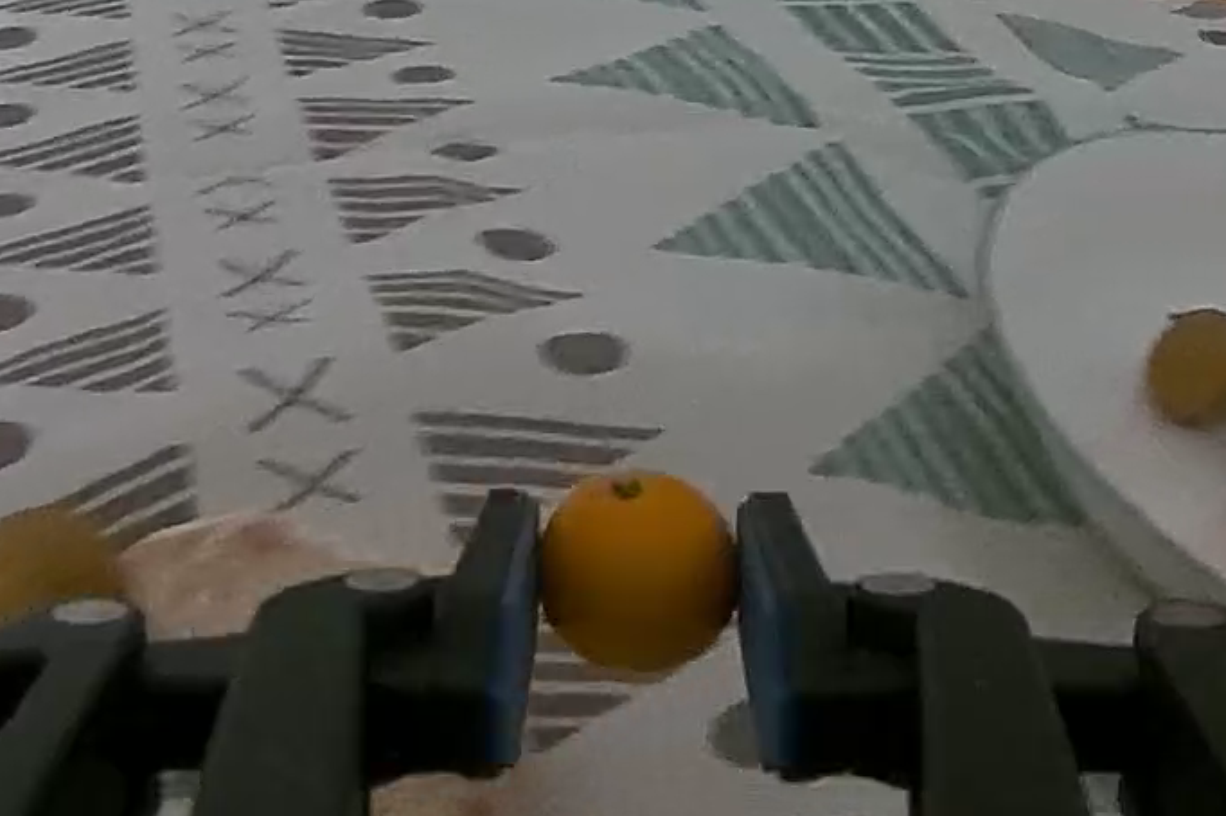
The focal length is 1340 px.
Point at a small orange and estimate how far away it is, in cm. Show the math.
Location: (633, 552)
Opposite edges: (638, 473), (638, 669)
Apparent size = 669 - 473 = 196 px
Actual size ~ 2.0 cm
Distance = focal length * actual size / apparent size = 1340 * 2.0 / 196 = 13.7 cm
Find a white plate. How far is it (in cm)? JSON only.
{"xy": [1122, 236], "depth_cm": 32.5}
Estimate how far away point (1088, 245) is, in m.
0.316
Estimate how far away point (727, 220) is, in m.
0.346
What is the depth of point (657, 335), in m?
0.301
